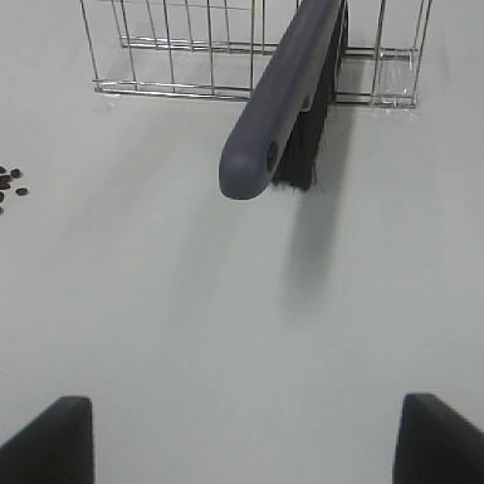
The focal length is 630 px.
Measured at the fingertips, my distance to the brush at (280, 97) is 10.9 inches.
